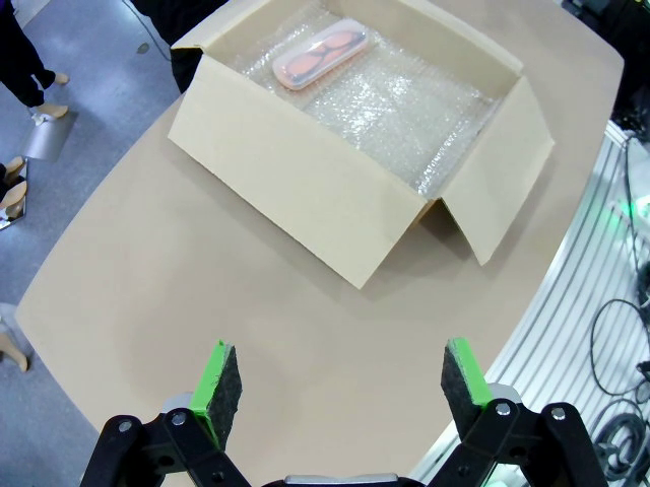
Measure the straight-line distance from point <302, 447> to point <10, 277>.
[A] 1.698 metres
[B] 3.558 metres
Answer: [A] 1.698 metres
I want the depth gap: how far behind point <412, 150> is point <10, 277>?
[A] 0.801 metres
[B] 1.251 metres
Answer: [A] 0.801 metres
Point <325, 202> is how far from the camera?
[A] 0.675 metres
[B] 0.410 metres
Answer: [B] 0.410 metres
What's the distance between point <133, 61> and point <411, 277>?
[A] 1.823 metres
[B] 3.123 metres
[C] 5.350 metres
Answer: [A] 1.823 metres
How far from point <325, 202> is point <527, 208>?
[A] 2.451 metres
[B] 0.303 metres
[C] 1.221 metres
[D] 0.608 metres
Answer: [B] 0.303 metres
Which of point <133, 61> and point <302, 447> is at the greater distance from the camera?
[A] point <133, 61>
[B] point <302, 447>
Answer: [A] point <133, 61>
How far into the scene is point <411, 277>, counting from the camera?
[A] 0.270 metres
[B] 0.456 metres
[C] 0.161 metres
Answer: [B] 0.456 metres
